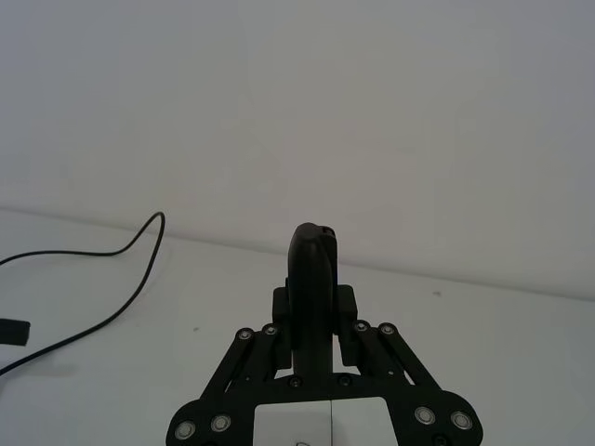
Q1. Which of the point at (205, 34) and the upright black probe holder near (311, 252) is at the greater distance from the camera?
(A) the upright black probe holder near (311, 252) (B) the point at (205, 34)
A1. B

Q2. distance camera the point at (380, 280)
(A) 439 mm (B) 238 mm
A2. A

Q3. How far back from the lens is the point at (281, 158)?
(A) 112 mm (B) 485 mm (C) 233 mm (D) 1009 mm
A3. B

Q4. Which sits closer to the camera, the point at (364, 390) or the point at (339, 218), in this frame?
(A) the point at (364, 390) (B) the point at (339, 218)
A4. A

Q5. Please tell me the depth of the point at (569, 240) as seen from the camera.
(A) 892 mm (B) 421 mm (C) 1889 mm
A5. B

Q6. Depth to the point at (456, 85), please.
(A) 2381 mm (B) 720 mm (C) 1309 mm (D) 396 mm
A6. D

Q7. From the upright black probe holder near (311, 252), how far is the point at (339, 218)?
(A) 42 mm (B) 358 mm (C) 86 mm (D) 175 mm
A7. B

